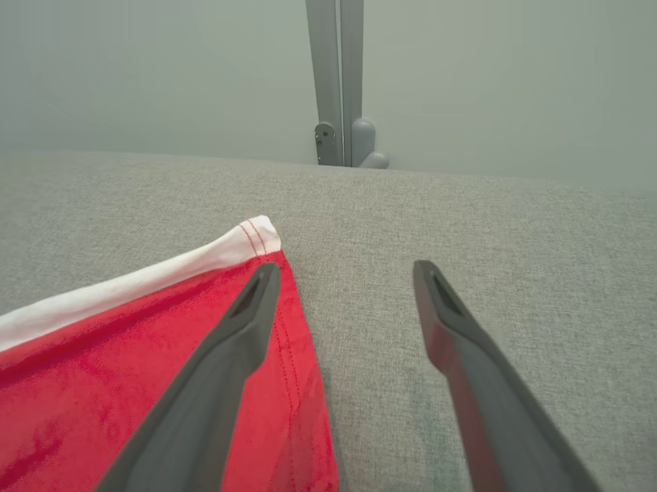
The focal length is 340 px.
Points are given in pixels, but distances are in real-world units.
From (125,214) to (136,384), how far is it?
13.6cm

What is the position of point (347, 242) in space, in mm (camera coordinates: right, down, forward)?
(12, -2, 223)

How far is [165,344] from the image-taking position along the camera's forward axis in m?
0.186

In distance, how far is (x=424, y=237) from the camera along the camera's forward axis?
0.223 metres

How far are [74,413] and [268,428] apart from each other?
0.314 ft

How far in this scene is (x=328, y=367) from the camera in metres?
0.175

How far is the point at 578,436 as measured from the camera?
0.151 meters

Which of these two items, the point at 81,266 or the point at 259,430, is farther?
the point at 81,266

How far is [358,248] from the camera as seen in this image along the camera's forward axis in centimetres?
21.9

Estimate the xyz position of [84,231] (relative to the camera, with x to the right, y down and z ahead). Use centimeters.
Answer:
(-17.8, -1.0, 24.3)

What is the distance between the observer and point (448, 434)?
15.5cm

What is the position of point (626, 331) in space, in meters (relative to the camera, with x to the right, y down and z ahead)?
(0.165, 0.047, 0.180)

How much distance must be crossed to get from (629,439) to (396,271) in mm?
138

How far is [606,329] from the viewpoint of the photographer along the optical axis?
0.180 meters

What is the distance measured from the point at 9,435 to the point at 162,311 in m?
0.088

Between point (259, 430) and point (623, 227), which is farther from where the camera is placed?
point (623, 227)

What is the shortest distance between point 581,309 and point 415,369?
104 mm

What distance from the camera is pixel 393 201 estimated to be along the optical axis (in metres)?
0.246

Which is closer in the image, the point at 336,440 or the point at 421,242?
the point at 336,440

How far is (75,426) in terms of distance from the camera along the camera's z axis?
15.7 cm

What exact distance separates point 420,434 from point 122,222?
239 mm
